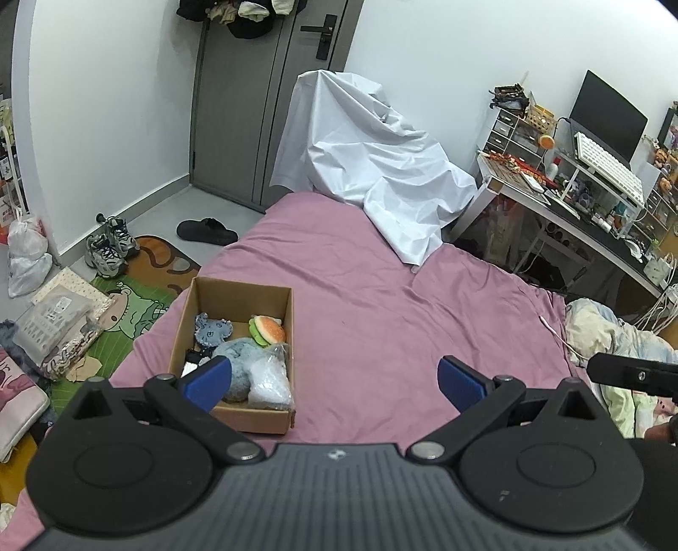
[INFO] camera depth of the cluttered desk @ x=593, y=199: 92.7 cm.
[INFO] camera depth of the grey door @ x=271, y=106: 130.5 cm.
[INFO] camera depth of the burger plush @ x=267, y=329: 44.7 cm.
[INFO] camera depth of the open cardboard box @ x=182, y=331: 40.1 cm.
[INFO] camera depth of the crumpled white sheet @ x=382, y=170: 98.6 cm.
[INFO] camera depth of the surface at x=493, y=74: 90.5 cm.
